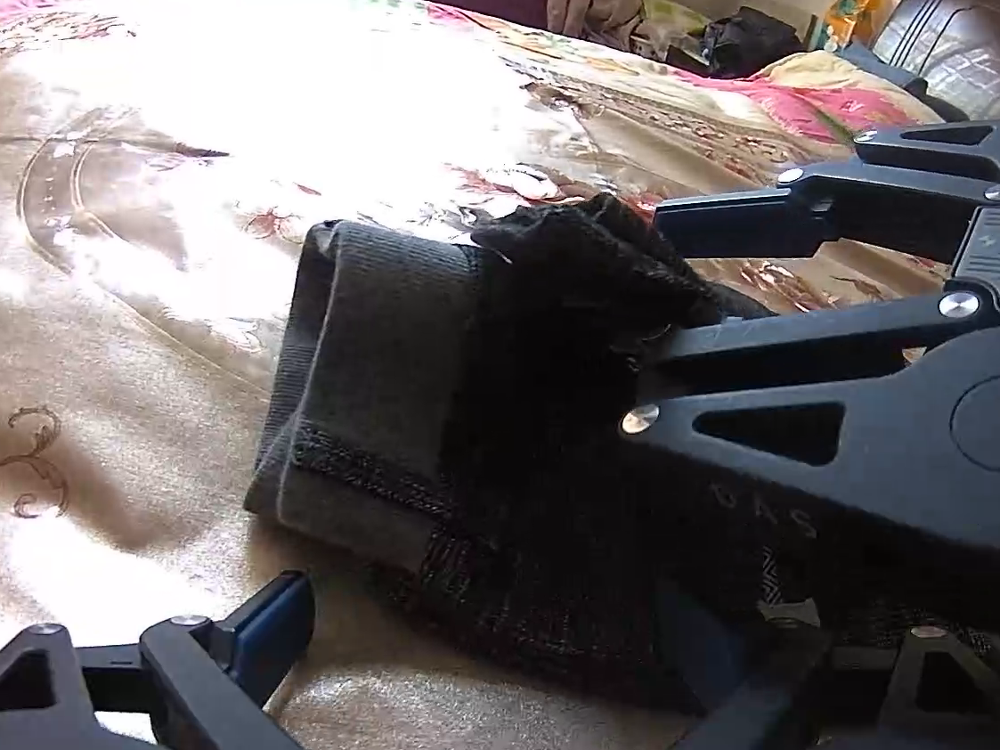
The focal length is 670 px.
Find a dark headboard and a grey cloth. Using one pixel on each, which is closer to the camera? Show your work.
Dark headboard: at (995, 46), depth ≈ 92.2 cm
Grey cloth: at (371, 352), depth ≈ 16.9 cm
Comparison: 16.9 < 92.2
Closer to the camera: grey cloth
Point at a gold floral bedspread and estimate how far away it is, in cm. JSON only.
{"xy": [30, 263], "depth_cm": 21.5}
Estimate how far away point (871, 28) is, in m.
1.361
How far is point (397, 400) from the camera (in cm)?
16.8
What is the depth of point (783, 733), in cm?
7.0
